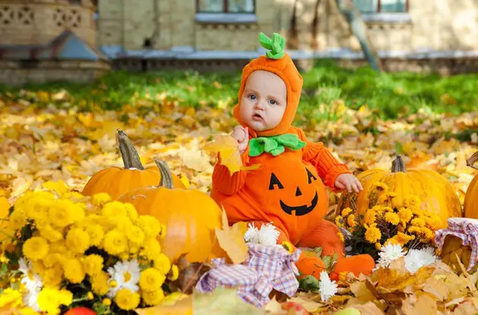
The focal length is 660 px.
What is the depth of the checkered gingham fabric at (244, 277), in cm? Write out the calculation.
Endpoints: (200, 277), (299, 286)
Actual size ~ 31.5 cm
Apparent size = sqrt((299 - 200)**2 + (286 - 277)**2) = 99 px
Distance = focal length * actual size / apparent size = 660 * 31.5 / 99 = 210.0 cm
